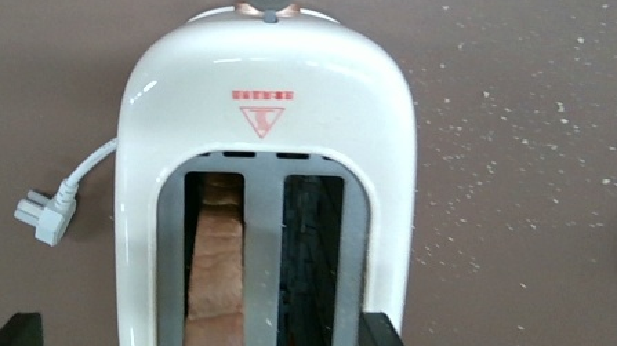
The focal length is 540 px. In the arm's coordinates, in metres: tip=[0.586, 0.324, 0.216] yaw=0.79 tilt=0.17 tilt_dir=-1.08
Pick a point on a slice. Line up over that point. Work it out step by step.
Slice: pixel (217, 337)
Spot straight below the gripper: (208, 291)
Offset right in the image ≈ 0.004 m
Offset up in the image ≈ -0.007 m
Image right, in the arm's axes = (cos(yaw), sin(yaw)) = (cos(0.79), sin(0.79)) = (0.704, 0.710)
Image up, in the arm's axes = (-sin(yaw), cos(yaw)) = (-0.710, 0.704)
Move = offset right × image right + offset up × image up = 0.004 × (0.704, 0.710) + (-0.007) × (-0.710, 0.704) = (0.008, -0.002) m
Target = tip + move = (0.586, 0.324) + (0.008, -0.002) = (0.594, 0.322) m
Distance to move = √(0.008² + (-0.002)²) = 0.008 m
Lined up before moving (within 0.02 m)? 0.008 < 0.02, so yes
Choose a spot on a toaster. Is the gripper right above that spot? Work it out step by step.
Toaster: pixel (260, 130)
Spot straight below the gripper: (208, 291)
Offset right in the image ≈ 0.017 m
Offset up in the image ≈ 0.045 m
Image right, in the arm's axes = (cos(yaw), sin(yaw)) = (cos(0.79), sin(0.79)) = (0.704, 0.710)
Image up, in the arm's axes = (-sin(yaw), cos(yaw)) = (-0.710, 0.704)
Move = offset right × image right + offset up × image up = 0.017 × (0.704, 0.710) + 0.045 × (-0.710, 0.704) = (-0.020, 0.044) m
Target = tip + move = (0.586, 0.324) + (-0.020, 0.044) = (0.566, 0.368) m
Distance to move = √((-0.020)² + 0.044²) = 0.048 m
Lined up (within 0.02 m)? 0.048 ≥ 0.02, so no
